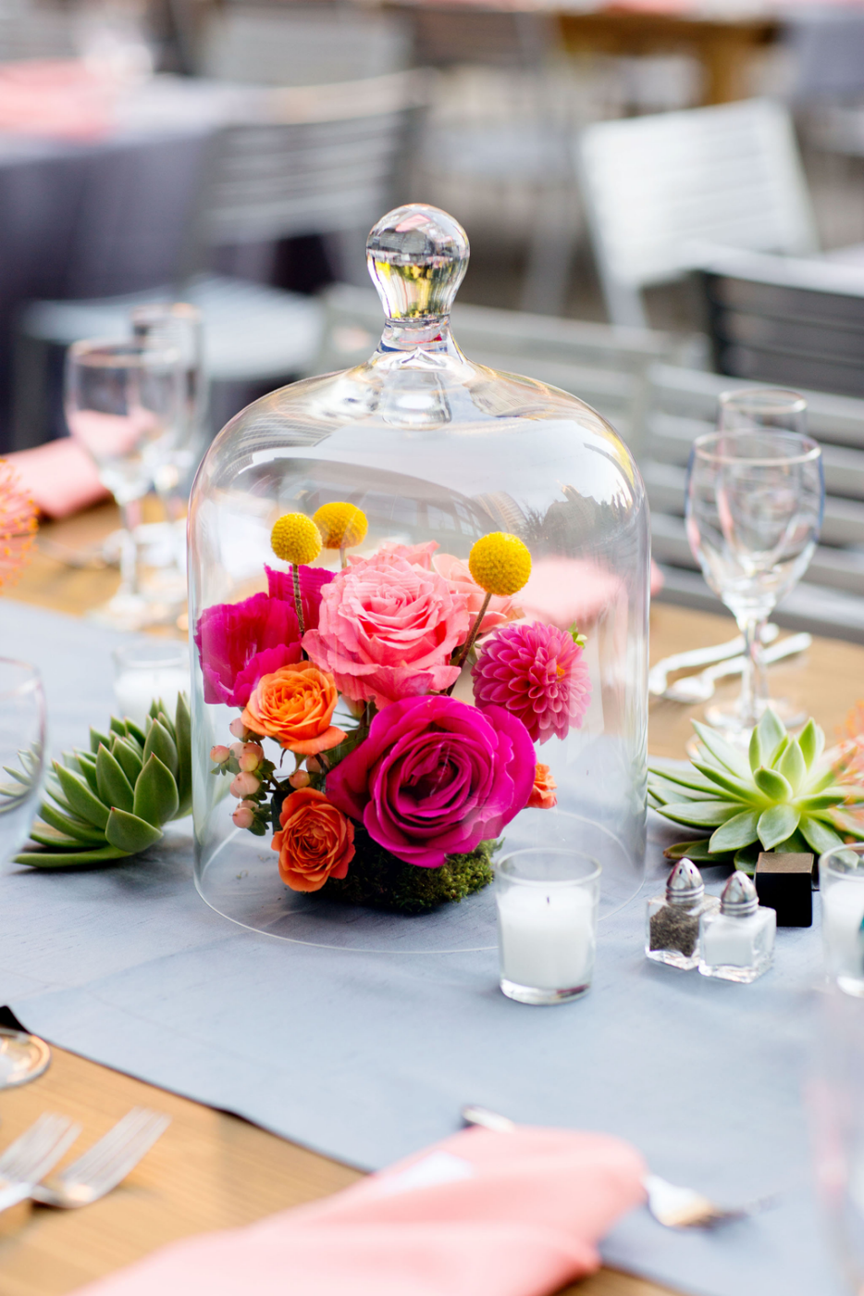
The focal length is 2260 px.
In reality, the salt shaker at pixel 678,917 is 24mm wide.
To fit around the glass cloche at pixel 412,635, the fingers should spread 204mm.
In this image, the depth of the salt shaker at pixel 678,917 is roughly 972mm.
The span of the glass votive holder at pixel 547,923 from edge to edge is 41mm.
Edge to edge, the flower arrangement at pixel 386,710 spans 167mm.
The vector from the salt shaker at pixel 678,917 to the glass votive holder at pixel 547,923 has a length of 73mm.
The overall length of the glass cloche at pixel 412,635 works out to 328mm.
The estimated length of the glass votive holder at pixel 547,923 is 64mm.
